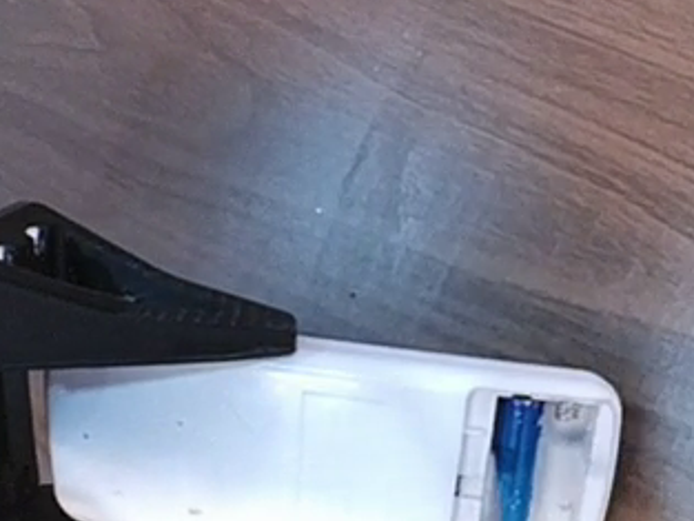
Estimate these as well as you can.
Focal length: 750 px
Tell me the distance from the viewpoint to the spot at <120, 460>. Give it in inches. about 6.5 inches
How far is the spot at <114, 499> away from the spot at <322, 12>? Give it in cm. about 15.8 centimetres
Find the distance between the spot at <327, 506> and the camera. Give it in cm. about 15.8 centimetres
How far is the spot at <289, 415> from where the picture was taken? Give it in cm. about 15.6 centimetres
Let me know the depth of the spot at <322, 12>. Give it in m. about 0.235 metres
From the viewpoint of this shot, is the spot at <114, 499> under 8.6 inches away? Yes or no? yes
